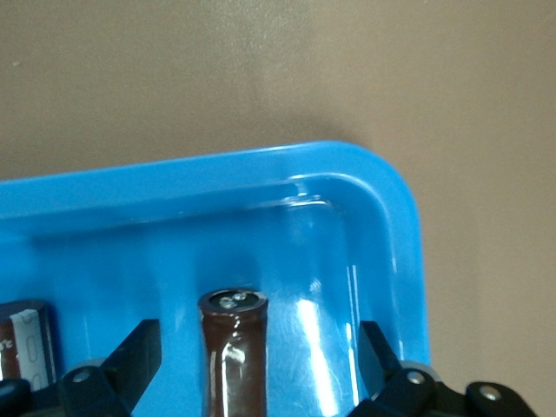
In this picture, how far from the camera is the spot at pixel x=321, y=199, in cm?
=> 15.4 centimeters
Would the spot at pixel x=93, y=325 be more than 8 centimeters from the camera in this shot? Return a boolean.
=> true
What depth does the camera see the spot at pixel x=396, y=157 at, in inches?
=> 6.2 inches
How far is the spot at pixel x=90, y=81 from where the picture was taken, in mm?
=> 146 millimeters
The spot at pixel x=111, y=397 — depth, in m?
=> 0.091 meters
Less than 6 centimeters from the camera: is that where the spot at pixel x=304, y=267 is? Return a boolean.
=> false
